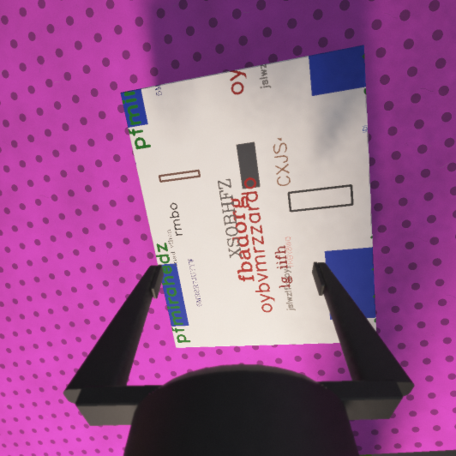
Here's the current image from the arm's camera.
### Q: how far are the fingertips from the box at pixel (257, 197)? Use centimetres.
roughly 6 cm

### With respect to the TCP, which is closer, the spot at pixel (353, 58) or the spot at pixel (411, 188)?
the spot at pixel (353, 58)

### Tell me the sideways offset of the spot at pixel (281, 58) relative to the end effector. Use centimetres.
right by 4 cm

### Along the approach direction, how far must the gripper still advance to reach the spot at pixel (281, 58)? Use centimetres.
roughly 14 cm

